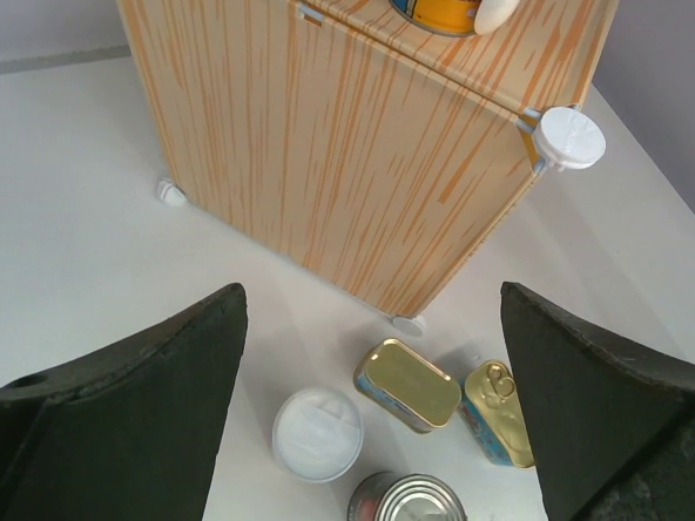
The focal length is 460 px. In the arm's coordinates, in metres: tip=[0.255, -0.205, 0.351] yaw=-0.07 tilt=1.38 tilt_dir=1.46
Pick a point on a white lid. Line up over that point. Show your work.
White lid: pixel (317, 444)
Where the gripper would land: (309, 402)
Error right in the picture ≈ 0.007 m
Error up in the picture ≈ -0.029 m
Picture right, in the arm's axes = (cos(yaw), sin(yaw)) = (cos(-0.07), sin(-0.07)) = (0.998, -0.070)
Picture up, in the arm's axes = (-sin(yaw), cos(yaw)) = (0.070, 0.998)
Move = error right × picture right + error up × picture up = 0.007 × (0.998, -0.070) + (-0.029) × (0.070, 0.998) = (0.005, -0.029) m
Goal = tip + move = (0.255, -0.205) + (0.005, -0.029) = (0.260, -0.234) m
Length of the move = √(0.005² + (-0.029)²) = 0.029 m
Lined up already (within 0.02 m)? 0.029 ≥ 0.02, so no
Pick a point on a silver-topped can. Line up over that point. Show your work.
Silver-topped can: pixel (390, 496)
Where the gripper would land: (309, 402)
Error right in the picture ≈ 0.065 m
Error up in the picture ≈ -0.063 m
Picture right, in the arm's axes = (cos(yaw), sin(yaw)) = (cos(-0.07), sin(-0.07)) = (0.998, -0.070)
Picture up, in the arm's axes = (-sin(yaw), cos(yaw)) = (0.070, 0.998)
Move = error right × picture right + error up × picture up = 0.065 × (0.998, -0.070) + (-0.063) × (0.070, 0.998) = (0.060, -0.067) m
Goal = tip + move = (0.255, -0.205) + (0.060, -0.067) = (0.315, -0.272) m
Length of the move = √(0.060² + (-0.067)²) = 0.090 m
Lined up already (within 0.02 m)? 0.090 ≥ 0.02, so no
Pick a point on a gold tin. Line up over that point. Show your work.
Gold tin: pixel (395, 377)
Where the gripper would land: (309, 402)
Error right in the picture ≈ 0.085 m
Error up in the picture ≈ 0.037 m
Picture right, in the arm's axes = (cos(yaw), sin(yaw)) = (cos(-0.07), sin(-0.07)) = (0.998, -0.070)
Picture up, in the arm's axes = (-sin(yaw), cos(yaw)) = (0.070, 0.998)
Move = error right × picture right + error up × picture up = 0.085 × (0.998, -0.070) + 0.037 × (0.070, 0.998) = (0.087, 0.031) m
Goal = tip + move = (0.255, -0.205) + (0.087, 0.031) = (0.342, -0.174) m
Length of the move = √(0.087² + 0.031²) = 0.092 m
Lined up already (within 0.02 m)? 0.092 ≥ 0.02, so no
